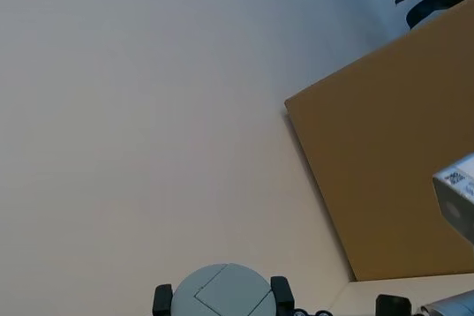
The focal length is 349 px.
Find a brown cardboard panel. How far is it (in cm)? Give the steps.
Pixel: (401, 169)
Endpoints: (387, 45), (387, 278)
Size in pixels = 278 − 45 = 233 px
True size ≈ 54.4 cm
Depth = focal length × true size ÷ size in pixels = 349 × 54.4 ÷ 233 = 81.5 cm
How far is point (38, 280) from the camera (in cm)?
44.6
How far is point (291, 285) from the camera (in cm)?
75.7
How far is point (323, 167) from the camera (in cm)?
89.0
